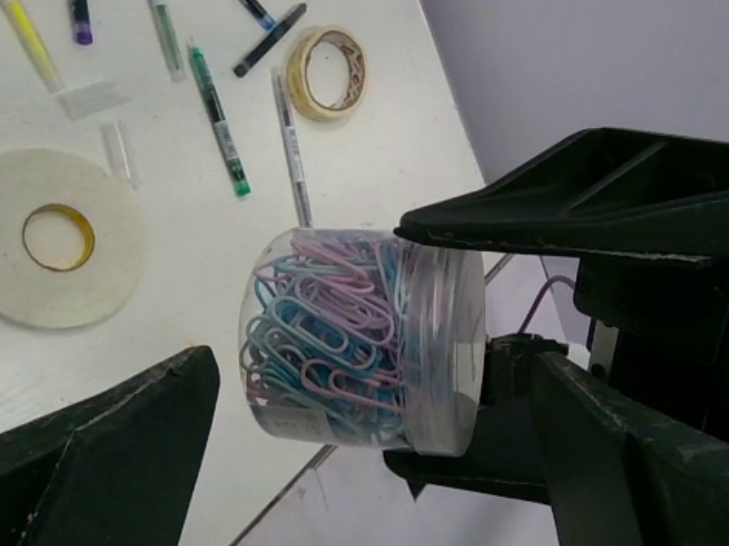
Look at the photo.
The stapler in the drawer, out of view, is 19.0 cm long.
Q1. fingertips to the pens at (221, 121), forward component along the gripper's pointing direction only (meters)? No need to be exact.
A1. That'd be 0.32m.

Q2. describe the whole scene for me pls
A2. A black gripper is holding a clear plastic jar full of pastel paper clips above a white table. Several pens and rolls of tape are spread out on the tabletop. A plain pale wall is visible at the upper right.

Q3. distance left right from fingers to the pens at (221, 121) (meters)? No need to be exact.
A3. I'd say 0.13m left.

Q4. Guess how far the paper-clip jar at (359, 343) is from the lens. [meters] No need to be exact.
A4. Approximately 0.14m.

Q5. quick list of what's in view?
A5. A clear container of paper clips, several pens, rolls of tape, a white table and parts of black grippers.

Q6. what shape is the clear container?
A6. a short, wide cylinder

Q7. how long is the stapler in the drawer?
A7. The stapler in the drawer is 19.0 cm long.

